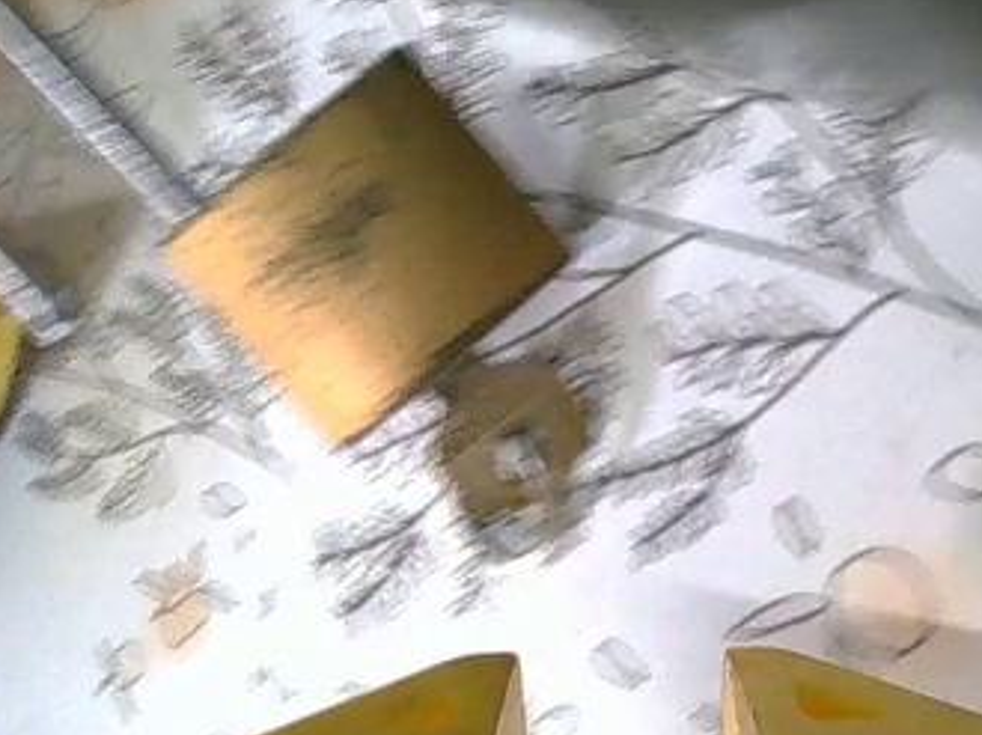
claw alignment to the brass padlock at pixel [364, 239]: left 23 millimeters / up 29 millimeters
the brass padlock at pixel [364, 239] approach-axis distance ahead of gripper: 28 millimeters
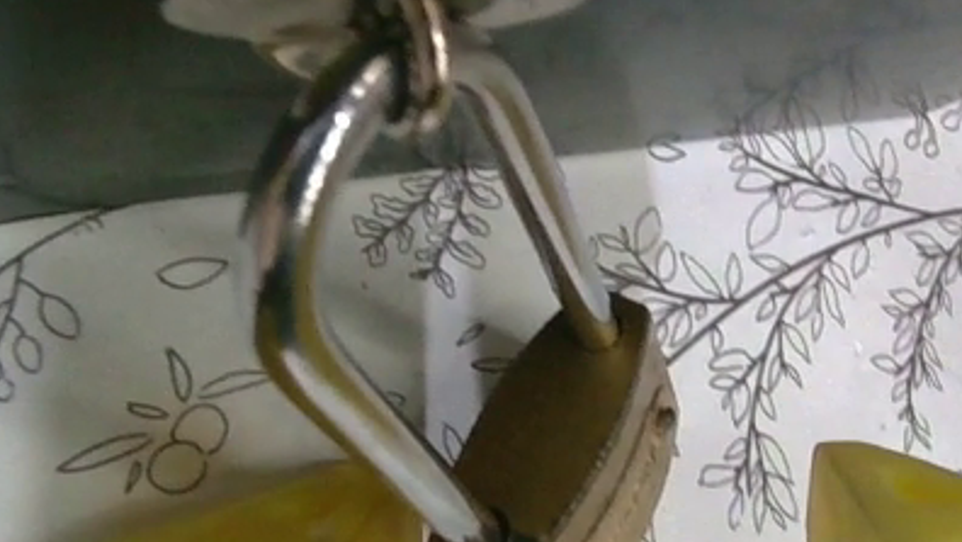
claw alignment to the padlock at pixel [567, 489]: left 4 millimeters / up 9 millimeters
